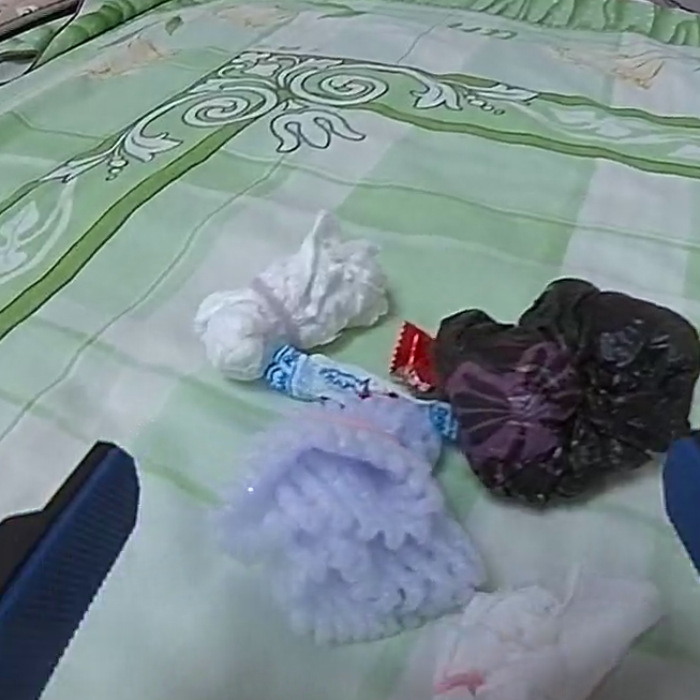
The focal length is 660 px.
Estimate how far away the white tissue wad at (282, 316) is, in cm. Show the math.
True span: about 8.0 cm
Opposite edges: (213, 367), (376, 247)
Apparent span = sqrt((376 - 213)^2 + (367 - 247)^2) = 202 px
Depth = focal length * true span / apparent span = 660 * 8.0 / 202 = 26.1 cm
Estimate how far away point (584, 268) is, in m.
0.31
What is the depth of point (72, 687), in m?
0.15
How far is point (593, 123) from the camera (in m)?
0.45
